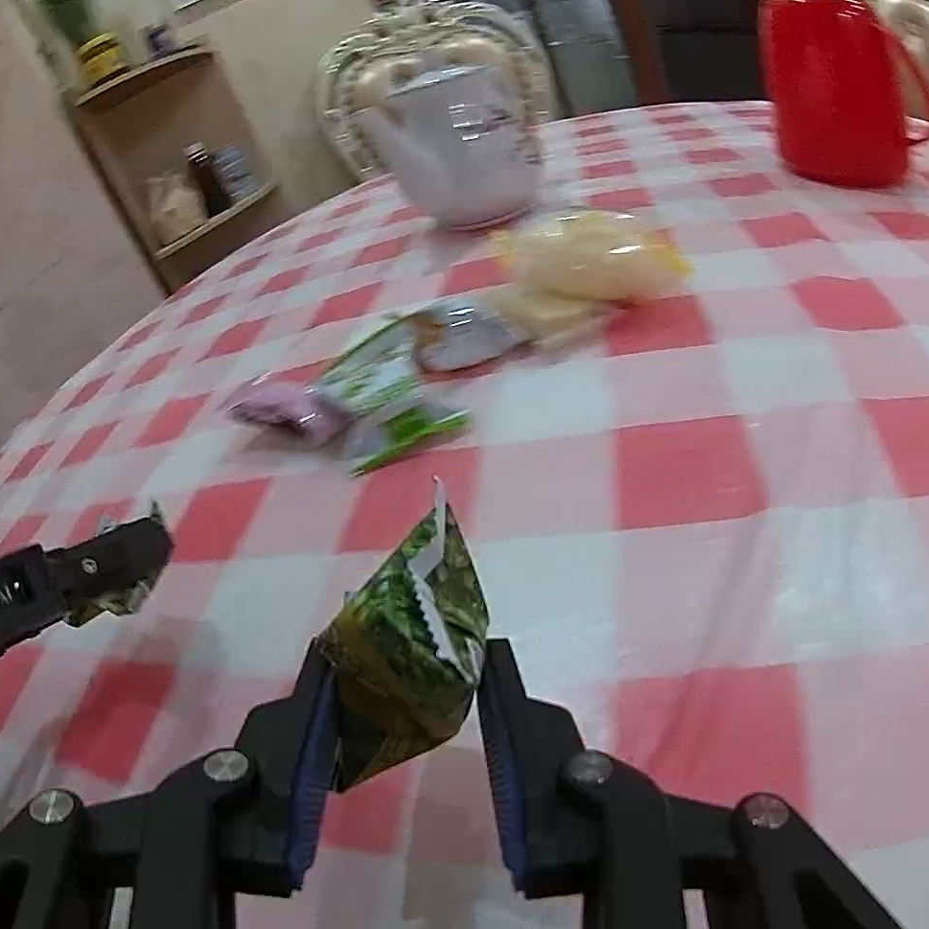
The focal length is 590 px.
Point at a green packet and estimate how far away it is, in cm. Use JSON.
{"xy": [405, 642], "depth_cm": 9.8}
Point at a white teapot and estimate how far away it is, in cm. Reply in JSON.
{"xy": [458, 145], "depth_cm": 40.6}
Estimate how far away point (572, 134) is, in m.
0.655
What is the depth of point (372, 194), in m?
0.730
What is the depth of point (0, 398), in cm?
93.7
